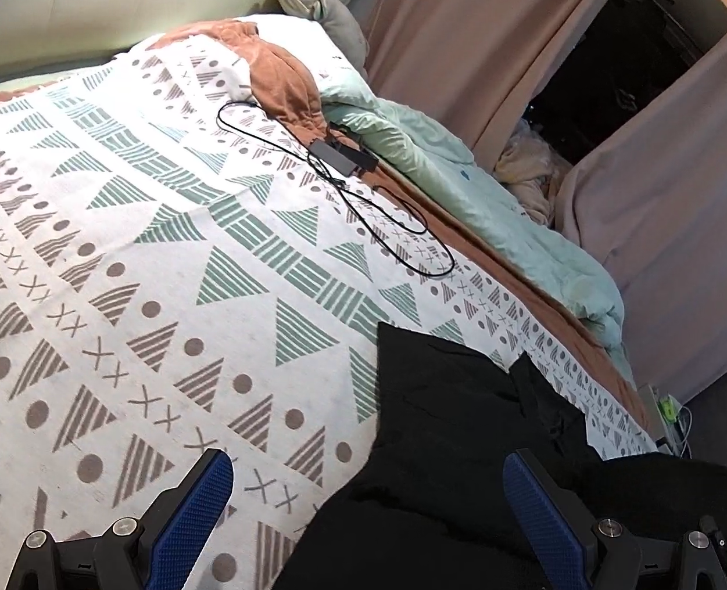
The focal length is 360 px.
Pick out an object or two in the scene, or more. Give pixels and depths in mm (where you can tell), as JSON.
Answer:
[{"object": "black shirt", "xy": [439, 529], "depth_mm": 220}, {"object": "pale green duvet", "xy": [479, 198]}, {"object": "black cable", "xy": [363, 204]}]

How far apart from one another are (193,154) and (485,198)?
2.959 ft

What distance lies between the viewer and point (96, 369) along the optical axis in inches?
6.84

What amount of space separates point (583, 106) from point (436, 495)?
185.6 cm

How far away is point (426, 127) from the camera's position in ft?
3.51

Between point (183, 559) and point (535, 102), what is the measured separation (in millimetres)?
1879

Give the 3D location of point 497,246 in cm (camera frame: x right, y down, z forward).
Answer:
(33.7, -13.1, 86.2)

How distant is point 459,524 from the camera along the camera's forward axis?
0.742ft

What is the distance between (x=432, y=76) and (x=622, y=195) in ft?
2.89

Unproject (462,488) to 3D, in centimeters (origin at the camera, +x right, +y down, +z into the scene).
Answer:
(7.9, 15.1, 24.5)

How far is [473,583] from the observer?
197 millimetres

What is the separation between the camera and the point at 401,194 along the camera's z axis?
2.325 feet

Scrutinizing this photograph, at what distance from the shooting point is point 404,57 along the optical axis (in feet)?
3.98

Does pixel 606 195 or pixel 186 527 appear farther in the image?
pixel 606 195

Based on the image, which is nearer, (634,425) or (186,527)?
(186,527)

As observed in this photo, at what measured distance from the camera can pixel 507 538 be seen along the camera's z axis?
23.3cm

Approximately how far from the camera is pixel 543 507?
0.237ft

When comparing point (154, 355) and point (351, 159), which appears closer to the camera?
point (154, 355)
